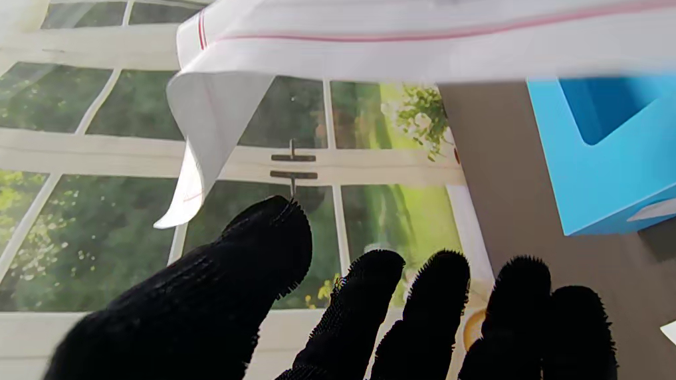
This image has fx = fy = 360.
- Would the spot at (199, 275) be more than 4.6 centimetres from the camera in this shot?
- yes
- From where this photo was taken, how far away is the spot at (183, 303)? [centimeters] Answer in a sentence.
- In camera coordinates, the spot at (183, 303) has a depth of 6.1 centimetres.
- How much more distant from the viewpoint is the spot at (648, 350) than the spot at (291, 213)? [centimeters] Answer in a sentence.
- From the viewpoint, the spot at (648, 350) is farther than the spot at (291, 213) by approximately 16.2 centimetres.
